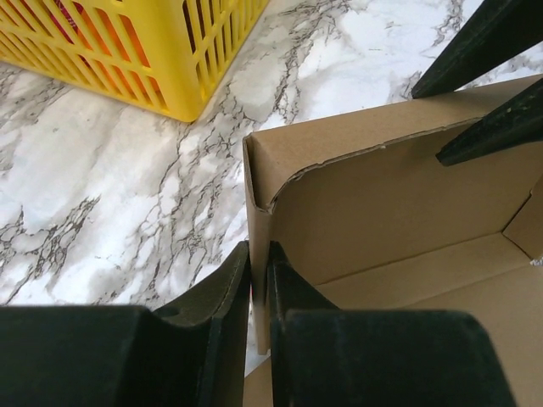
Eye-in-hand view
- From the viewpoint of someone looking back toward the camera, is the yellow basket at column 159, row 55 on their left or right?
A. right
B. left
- A
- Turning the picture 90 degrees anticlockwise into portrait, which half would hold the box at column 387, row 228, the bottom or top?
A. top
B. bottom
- A
